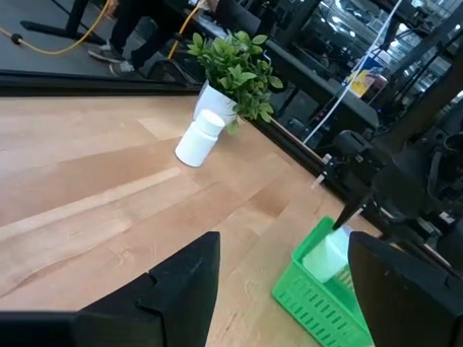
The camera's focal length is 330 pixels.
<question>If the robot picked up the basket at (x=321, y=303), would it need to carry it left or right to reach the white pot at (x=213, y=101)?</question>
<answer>Left</answer>
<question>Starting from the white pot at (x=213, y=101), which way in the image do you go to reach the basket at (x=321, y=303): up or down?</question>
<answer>Down</answer>
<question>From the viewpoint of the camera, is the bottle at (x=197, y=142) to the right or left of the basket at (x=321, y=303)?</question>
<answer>Left</answer>
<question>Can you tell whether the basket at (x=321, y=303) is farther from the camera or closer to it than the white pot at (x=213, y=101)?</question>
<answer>Closer</answer>
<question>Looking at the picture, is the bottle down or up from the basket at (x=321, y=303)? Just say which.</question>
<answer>Up</answer>
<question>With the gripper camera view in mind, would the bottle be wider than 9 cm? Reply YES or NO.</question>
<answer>NO</answer>
